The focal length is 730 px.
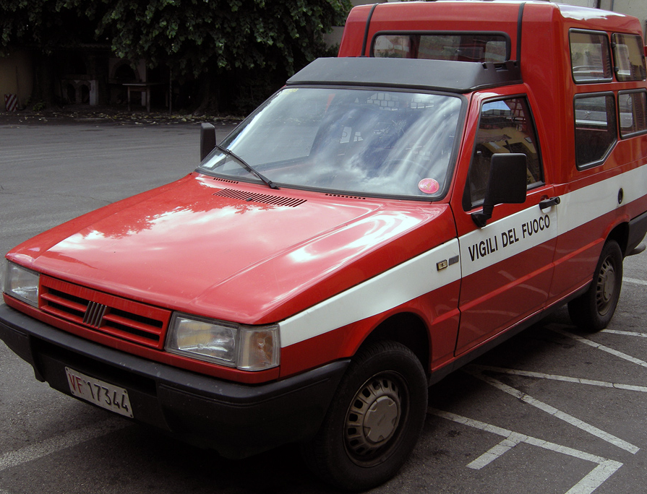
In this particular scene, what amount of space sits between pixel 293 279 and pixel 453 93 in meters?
1.67

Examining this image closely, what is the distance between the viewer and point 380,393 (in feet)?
10.7

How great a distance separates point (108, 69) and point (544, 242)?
90.1ft

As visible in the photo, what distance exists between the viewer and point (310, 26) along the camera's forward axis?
25.6 metres

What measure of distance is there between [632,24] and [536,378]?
3069 mm

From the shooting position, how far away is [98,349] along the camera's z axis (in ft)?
9.95

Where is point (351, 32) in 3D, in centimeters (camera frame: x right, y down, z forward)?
(21, -158, 534)

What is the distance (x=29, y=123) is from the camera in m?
22.1

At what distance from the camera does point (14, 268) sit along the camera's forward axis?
347 centimetres

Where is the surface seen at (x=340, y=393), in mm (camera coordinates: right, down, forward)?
(72, 609, 3019)

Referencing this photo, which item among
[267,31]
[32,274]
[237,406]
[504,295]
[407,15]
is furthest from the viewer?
[267,31]

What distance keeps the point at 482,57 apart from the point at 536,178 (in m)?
0.91

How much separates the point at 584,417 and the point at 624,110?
8.38 ft

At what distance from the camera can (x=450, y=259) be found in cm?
356

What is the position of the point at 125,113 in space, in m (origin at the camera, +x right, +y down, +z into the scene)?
(-7.28, -4.91, 26.73)

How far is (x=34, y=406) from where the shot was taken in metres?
4.06

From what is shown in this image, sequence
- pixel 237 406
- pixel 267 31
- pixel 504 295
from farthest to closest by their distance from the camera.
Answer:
pixel 267 31 → pixel 504 295 → pixel 237 406

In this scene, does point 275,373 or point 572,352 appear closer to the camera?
point 275,373

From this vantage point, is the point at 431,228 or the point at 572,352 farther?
the point at 572,352

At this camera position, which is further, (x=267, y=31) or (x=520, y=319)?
(x=267, y=31)

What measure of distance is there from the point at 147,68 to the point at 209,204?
26041 millimetres

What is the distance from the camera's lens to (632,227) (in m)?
5.69

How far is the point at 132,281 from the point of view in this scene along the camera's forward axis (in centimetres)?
300
